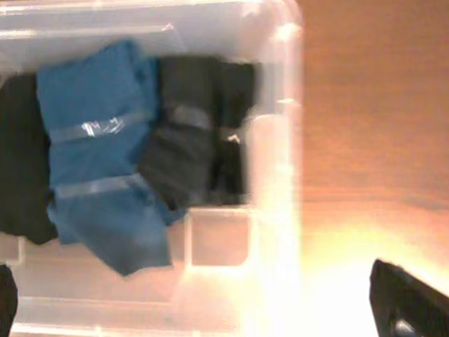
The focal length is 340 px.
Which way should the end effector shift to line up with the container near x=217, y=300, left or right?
right
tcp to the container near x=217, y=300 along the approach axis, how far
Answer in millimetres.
183 millimetres
